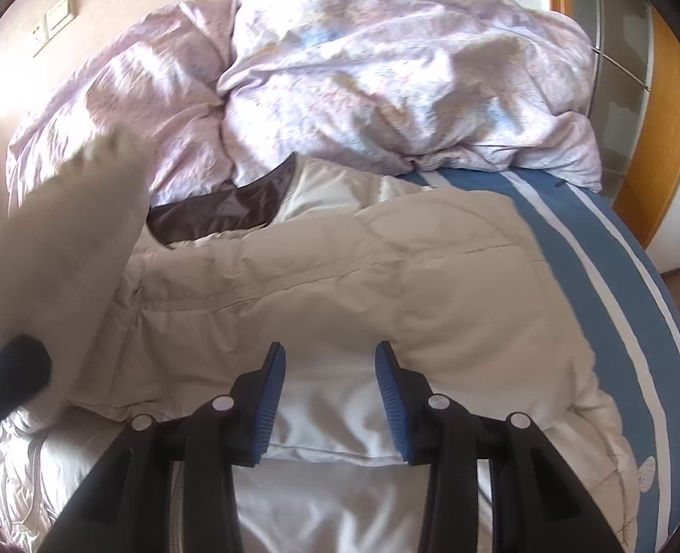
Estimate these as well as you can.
Which is closer: pixel (x=415, y=201), pixel (x=187, y=129)? Return JSON. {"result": "pixel (x=415, y=201)"}
What's the camera's distance to pixel (x=529, y=92), in centimetres? Return JSON. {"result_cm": 24.7}
the camera and pixel (x=357, y=352) less than 17 centimetres apart? Return JSON. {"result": true}
Can you tell me whether pixel (x=546, y=382) or pixel (x=308, y=230) is closer to the camera? Return JSON. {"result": "pixel (x=546, y=382)"}
Based on this photo, what's the distance between pixel (x=187, y=129) and pixel (x=496, y=342), in centimetres? Return JSON. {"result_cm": 36.3}
What's the as-the-crow-flies distance from pixel (x=308, y=230) to pixel (x=357, y=352), in centimetres? Return JSON. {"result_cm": 9.4}
Estimate how far from the lens pixel (x=496, y=342) is. Give it in centimetres. Return JSON. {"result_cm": 11.1}
